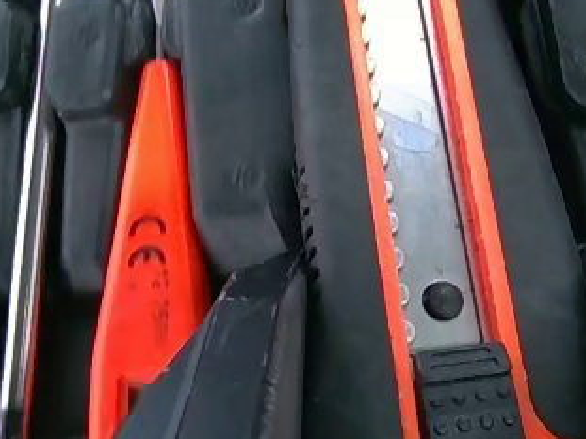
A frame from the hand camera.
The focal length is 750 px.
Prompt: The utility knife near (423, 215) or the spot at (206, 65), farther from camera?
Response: the spot at (206, 65)

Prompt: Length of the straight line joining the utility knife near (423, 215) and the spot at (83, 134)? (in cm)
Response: 5.8 centimeters

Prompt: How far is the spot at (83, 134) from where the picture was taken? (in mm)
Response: 121 millimeters

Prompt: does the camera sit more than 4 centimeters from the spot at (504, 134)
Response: yes

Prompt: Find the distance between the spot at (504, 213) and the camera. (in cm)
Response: 8.9 centimeters

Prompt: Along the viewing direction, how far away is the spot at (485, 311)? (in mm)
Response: 88 millimeters

